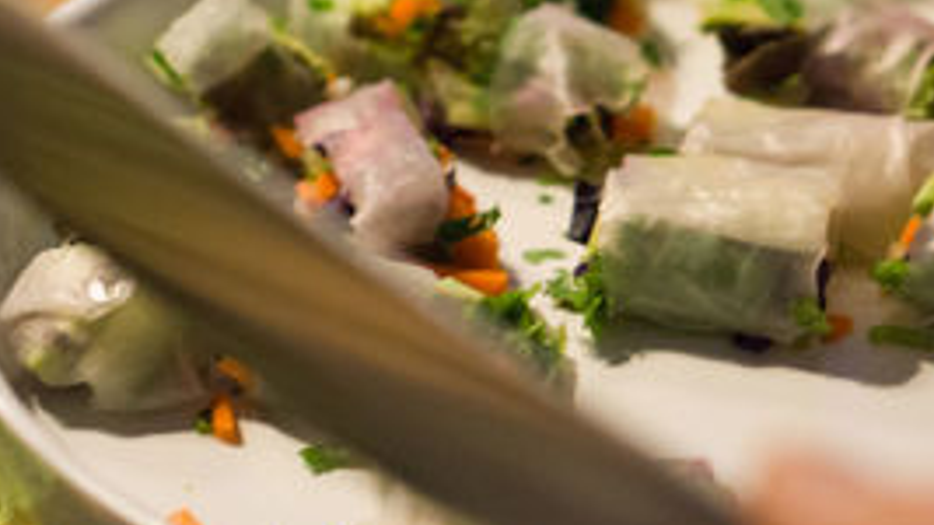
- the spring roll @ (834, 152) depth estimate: 588 millimeters
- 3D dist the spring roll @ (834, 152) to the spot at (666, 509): 186 millimeters
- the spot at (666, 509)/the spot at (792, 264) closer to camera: the spot at (666, 509)
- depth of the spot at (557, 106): 598 millimeters
